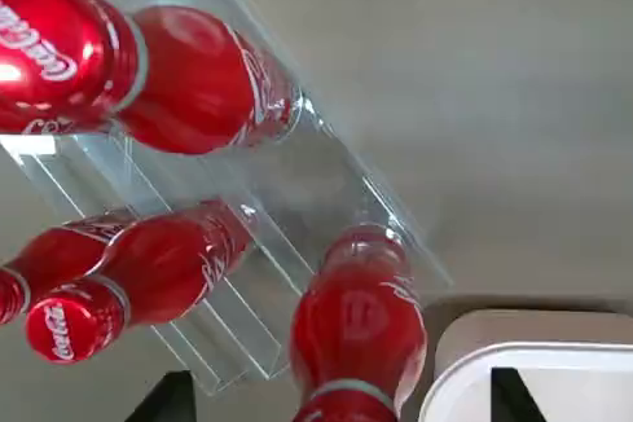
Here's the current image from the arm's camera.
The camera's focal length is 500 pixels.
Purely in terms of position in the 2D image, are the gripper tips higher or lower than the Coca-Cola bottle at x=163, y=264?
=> lower
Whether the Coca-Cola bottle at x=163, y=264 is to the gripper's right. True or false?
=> false
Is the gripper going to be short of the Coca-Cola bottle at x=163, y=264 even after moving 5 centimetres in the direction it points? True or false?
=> true
